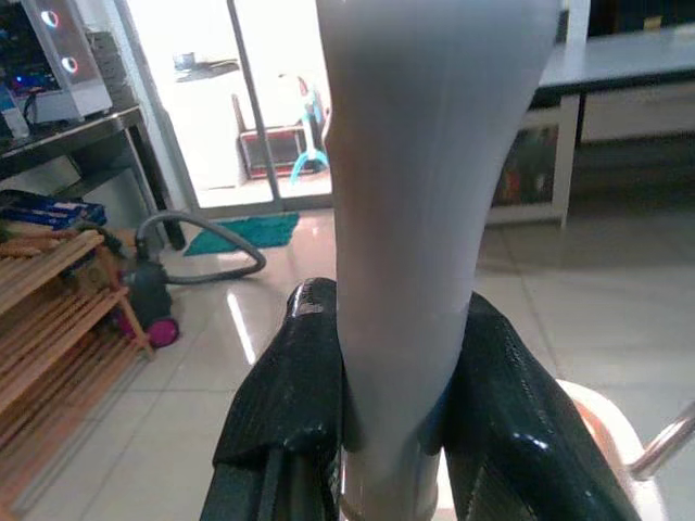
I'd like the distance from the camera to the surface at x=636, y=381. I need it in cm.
Approximately 91.9cm.
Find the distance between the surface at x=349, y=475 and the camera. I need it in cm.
Approximately 7.8cm.
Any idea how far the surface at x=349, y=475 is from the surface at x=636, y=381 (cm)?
Approximately 105.7cm.
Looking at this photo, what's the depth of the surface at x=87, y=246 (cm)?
Approximately 106.9cm.
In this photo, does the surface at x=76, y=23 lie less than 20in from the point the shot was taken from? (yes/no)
No.
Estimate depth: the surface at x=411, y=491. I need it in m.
Approximately 0.080m.
